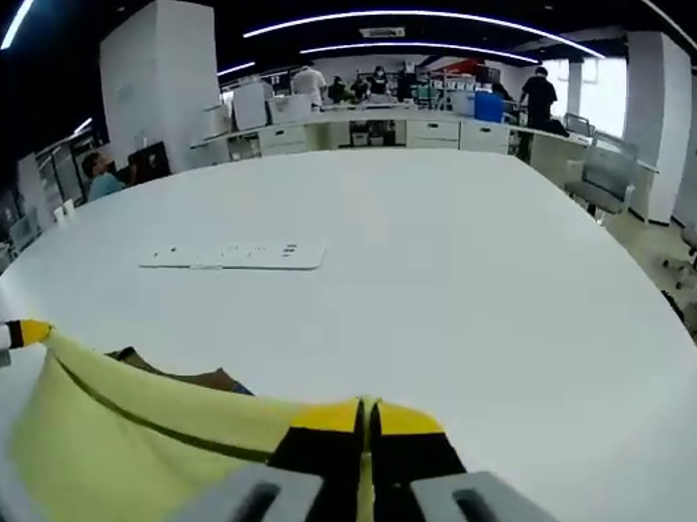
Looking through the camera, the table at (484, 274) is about 264mm away.
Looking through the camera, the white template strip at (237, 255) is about 338mm away.
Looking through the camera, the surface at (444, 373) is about 176mm away.
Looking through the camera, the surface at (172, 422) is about 126mm away.
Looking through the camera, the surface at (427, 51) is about 4857mm away.
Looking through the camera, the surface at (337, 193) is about 486mm away.
